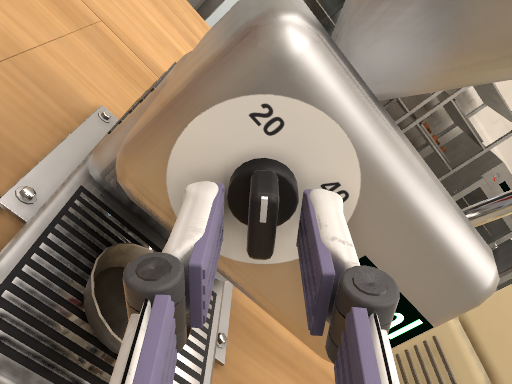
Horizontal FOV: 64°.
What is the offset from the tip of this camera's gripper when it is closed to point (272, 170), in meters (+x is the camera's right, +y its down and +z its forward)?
(0.004, -0.024, 0.015)

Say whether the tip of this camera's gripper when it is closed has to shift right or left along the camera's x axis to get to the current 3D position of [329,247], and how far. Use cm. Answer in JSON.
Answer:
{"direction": "right", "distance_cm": 1.9}

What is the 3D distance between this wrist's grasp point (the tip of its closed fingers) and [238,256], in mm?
50

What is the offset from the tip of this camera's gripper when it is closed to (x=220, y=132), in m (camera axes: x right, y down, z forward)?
(-0.015, -0.038, 0.017)

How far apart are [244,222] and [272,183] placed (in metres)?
0.028

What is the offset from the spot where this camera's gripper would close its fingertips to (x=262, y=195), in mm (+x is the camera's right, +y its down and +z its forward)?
(0, -14, -2)

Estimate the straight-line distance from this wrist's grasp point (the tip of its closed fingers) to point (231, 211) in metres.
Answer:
0.028

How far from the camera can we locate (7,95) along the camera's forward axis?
14.03 inches

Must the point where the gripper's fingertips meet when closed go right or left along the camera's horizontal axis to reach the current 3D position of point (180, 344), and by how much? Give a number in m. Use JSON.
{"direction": "left", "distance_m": 0.022}

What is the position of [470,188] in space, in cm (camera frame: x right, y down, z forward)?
(151.4, -2.5, 287.5)

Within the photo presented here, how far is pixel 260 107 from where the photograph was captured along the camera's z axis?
147mm

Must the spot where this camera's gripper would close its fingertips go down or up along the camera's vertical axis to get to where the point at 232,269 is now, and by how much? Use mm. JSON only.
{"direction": "down", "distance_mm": 20}

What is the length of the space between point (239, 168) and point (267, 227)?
0.030 m

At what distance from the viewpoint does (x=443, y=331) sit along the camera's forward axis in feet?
1.749

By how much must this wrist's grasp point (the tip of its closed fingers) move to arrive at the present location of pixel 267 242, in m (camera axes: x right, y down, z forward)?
(0.002, 0.002, 0.006)

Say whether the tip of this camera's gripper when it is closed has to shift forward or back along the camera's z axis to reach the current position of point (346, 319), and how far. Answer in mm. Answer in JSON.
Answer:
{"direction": "back", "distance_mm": 40}

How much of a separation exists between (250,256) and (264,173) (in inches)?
1.19

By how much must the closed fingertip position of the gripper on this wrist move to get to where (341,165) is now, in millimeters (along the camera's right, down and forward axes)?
(32, -26, 23)

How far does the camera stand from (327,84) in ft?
0.479

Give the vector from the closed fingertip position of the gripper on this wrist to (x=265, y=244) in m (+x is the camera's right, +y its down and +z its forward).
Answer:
(0.002, 0.003, 0.007)
